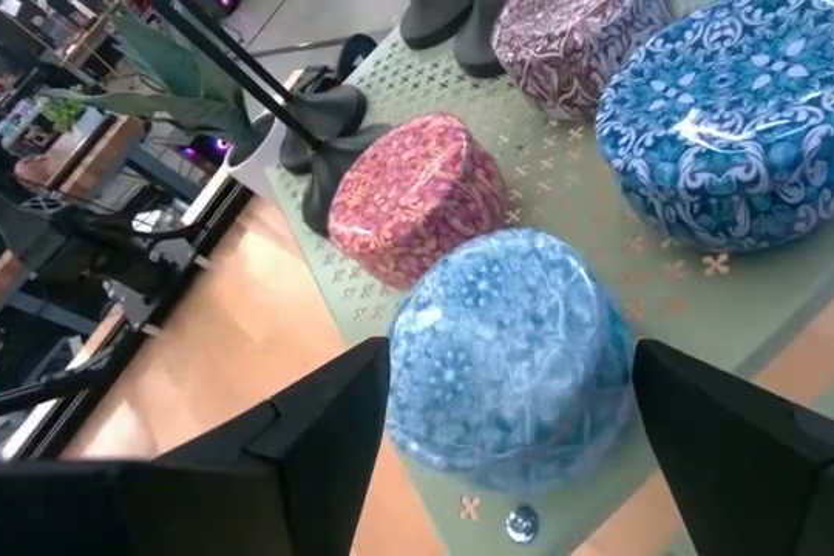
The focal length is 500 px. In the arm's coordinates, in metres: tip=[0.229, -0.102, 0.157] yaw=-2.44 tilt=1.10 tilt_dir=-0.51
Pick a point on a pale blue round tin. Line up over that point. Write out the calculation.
Pale blue round tin: pixel (504, 309)
Where the gripper would land: (519, 359)
Offset right in the picture ≈ -0.001 m
Offset up in the picture ≈ 0.011 m
Picture right, in the arm's axes = (cos(yaw), sin(yaw)) = (cos(-2.44), sin(-2.44)) = (-0.764, -0.645)
Picture up, in the arm's axes = (-sin(yaw), cos(yaw)) = (0.645, -0.764)
Move = offset right × picture right + offset up × picture up = -0.001 × (-0.764, -0.645) + 0.011 × (0.645, -0.764) = (0.008, -0.008) m
New position = tip + move = (0.229, -0.102) + (0.008, -0.008) = (0.237, -0.110) m
Length of the move = √(0.008² + (-0.008)²) = 0.011 m
Lined up before moving (within 0.02 m)? 0.011 < 0.02, so yes
